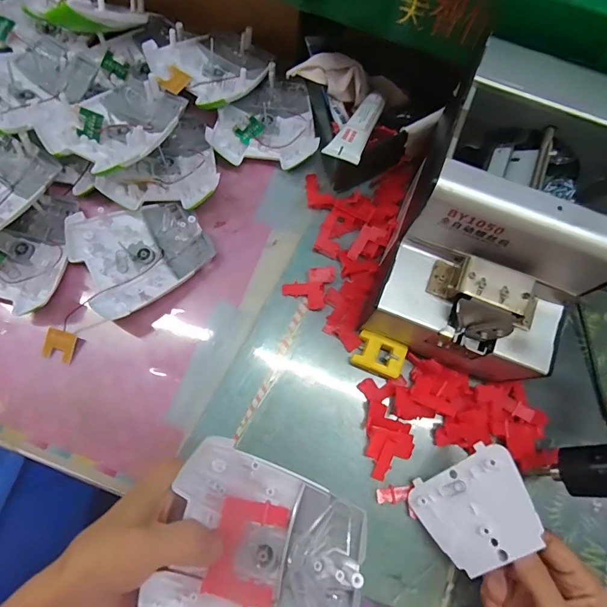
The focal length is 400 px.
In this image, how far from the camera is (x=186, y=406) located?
328mm

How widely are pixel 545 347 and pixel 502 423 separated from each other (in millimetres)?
85

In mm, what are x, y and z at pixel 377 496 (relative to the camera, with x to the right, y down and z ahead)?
(58, 151, 312)

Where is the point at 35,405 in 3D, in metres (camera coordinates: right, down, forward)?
(-0.214, 0.082, 0.320)

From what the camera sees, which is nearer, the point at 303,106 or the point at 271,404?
the point at 271,404

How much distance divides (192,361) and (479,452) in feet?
0.763

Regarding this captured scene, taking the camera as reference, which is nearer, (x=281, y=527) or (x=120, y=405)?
(x=281, y=527)

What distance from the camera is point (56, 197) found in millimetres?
359

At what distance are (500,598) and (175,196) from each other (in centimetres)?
38.6

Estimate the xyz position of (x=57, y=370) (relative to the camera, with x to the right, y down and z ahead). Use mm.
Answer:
(-202, 55, 329)

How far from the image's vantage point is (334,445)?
1.055ft

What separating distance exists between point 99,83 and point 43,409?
299 mm

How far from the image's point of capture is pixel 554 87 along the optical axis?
24.9 cm

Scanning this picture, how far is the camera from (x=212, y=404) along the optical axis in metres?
0.328

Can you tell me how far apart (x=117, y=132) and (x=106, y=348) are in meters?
0.186

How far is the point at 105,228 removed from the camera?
349mm

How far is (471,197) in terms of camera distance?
8.87 inches

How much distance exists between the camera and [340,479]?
0.316 meters

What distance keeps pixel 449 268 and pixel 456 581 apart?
0.234 m

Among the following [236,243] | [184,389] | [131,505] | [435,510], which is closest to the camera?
[131,505]

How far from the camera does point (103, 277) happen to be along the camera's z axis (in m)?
0.335

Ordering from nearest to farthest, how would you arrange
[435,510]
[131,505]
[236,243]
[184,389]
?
[131,505] < [435,510] < [184,389] < [236,243]
